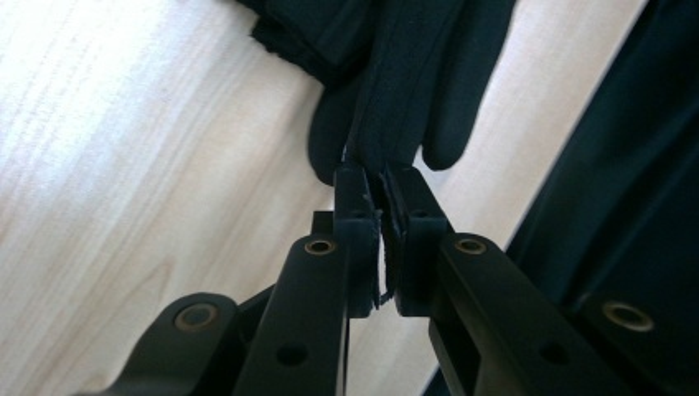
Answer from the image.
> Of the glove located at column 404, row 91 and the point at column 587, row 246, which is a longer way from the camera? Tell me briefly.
Looks like the point at column 587, row 246.
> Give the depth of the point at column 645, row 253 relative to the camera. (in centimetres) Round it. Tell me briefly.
Maybe 19 cm.
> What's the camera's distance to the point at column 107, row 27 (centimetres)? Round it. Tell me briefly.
Estimated at 12 cm.
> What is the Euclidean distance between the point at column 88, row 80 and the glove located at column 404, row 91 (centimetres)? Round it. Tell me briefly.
I'd say 11 cm.
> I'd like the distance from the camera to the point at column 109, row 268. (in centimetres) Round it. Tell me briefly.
Roughly 13 cm from the viewpoint.
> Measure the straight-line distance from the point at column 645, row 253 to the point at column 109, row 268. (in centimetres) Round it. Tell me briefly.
Looks like 25 cm.
